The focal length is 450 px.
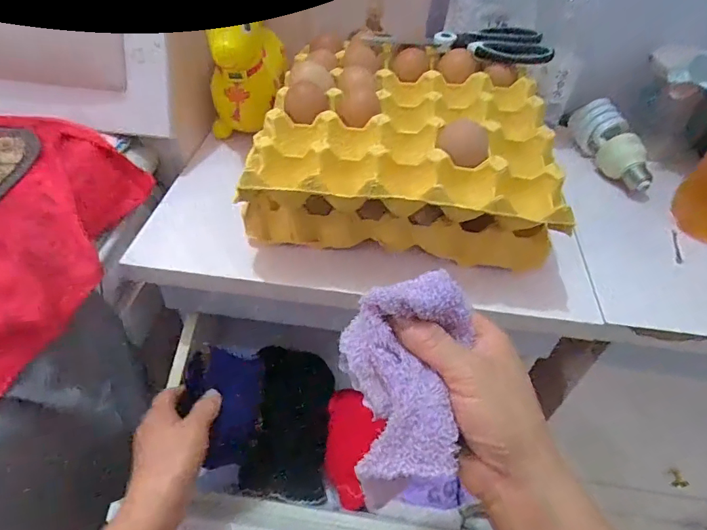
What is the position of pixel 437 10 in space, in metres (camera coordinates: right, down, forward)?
(0.106, -0.319, 0.559)

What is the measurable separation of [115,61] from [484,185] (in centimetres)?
76.1

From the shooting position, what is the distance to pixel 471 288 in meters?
0.44

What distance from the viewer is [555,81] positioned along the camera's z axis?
21.51 inches

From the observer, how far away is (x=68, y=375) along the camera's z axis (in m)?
0.38

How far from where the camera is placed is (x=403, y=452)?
0.760 feet

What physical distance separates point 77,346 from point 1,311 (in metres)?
0.07

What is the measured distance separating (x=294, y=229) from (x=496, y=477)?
0.940ft

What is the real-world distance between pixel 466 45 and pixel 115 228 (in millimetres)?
419

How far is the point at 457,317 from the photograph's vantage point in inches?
9.84

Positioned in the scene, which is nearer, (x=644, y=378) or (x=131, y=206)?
(x=131, y=206)

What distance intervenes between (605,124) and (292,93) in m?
0.39

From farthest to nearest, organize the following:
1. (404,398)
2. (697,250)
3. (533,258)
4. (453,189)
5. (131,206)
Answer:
(697,250), (131,206), (533,258), (453,189), (404,398)

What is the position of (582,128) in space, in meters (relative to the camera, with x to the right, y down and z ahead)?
(0.301, -0.179, 0.585)

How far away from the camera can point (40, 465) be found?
34.7cm

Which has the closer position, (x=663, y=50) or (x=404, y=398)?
(x=404, y=398)

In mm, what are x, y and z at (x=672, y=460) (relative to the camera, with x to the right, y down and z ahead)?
(463, 283, 647)

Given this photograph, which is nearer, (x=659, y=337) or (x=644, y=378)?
(x=659, y=337)

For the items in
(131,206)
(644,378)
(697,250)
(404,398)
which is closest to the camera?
(404,398)

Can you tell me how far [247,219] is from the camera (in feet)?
1.44

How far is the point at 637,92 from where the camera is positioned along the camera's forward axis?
0.59 meters

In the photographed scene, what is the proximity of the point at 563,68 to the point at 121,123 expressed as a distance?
75.0 cm

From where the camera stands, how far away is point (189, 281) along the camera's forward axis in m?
0.43
